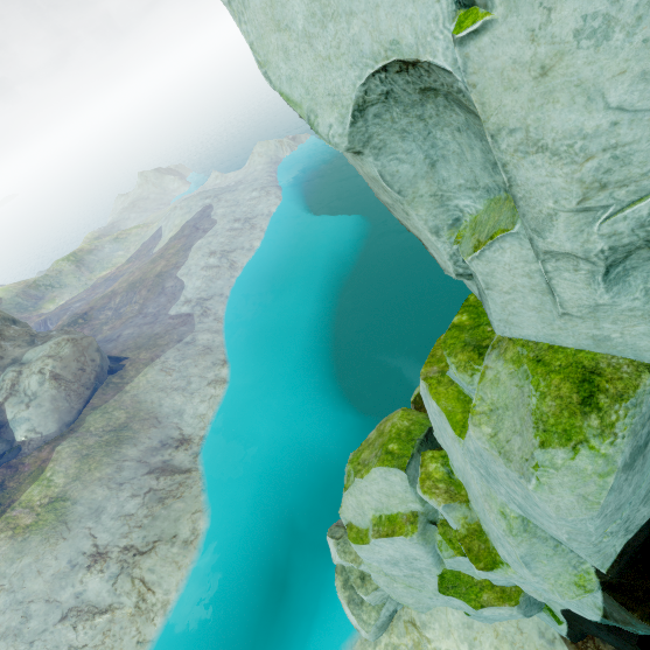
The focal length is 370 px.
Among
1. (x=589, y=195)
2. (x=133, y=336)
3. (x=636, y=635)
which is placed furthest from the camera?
(x=133, y=336)

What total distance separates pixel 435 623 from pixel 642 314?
49.0ft

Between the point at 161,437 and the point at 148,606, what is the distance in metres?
10.1

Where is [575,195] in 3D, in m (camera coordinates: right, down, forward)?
(1.44, -0.74, 2.06)

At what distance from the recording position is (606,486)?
3.49 meters

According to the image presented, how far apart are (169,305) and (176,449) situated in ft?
59.5

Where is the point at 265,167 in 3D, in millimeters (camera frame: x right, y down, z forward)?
(-9814, -26331, 62541)

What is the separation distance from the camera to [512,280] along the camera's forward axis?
3.46 metres

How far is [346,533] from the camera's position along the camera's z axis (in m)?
14.5

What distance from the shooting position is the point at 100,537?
2219 centimetres

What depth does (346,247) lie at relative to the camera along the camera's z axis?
41.4 meters

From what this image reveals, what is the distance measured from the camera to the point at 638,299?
283cm

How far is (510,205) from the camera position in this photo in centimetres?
305

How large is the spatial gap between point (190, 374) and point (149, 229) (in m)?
40.3

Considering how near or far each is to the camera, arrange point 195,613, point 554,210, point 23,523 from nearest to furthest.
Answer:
point 554,210, point 195,613, point 23,523

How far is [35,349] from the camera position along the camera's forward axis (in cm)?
2948

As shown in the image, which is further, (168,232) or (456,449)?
(168,232)

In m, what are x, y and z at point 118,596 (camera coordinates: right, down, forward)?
(-10.97, 14.50, 20.73)

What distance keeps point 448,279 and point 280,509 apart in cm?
2959

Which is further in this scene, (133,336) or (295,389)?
(133,336)

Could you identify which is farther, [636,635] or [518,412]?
[636,635]

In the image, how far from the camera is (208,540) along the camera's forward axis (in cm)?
2256

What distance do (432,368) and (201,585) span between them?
21586 mm
